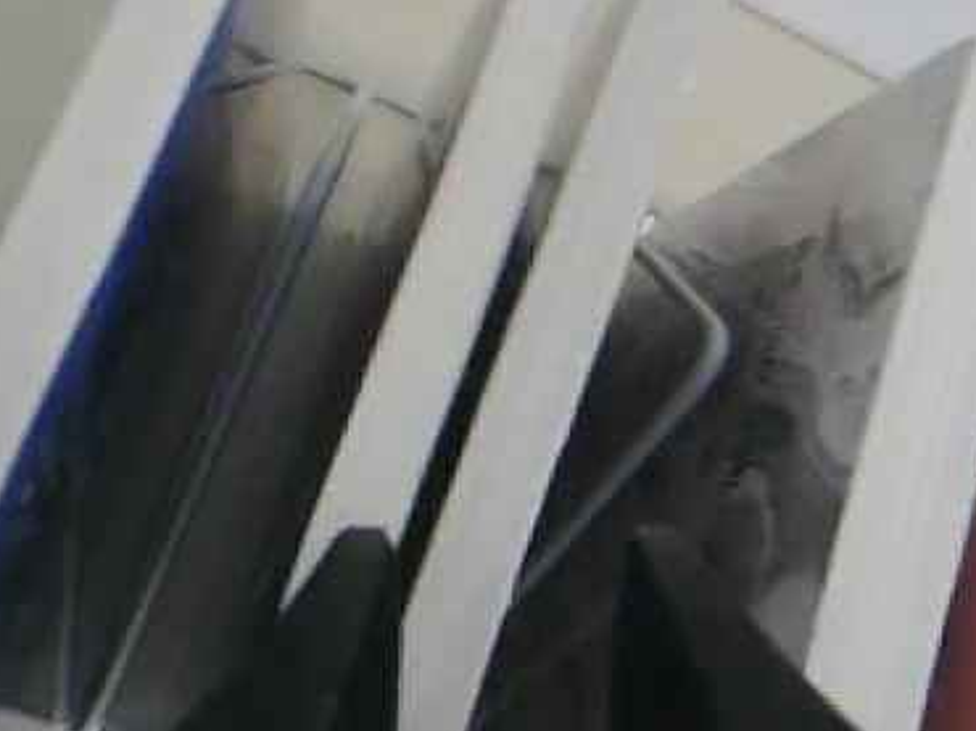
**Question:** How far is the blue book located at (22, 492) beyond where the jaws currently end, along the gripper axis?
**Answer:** 1.4 in.

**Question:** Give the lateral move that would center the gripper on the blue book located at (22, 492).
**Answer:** Left 2.3 in.

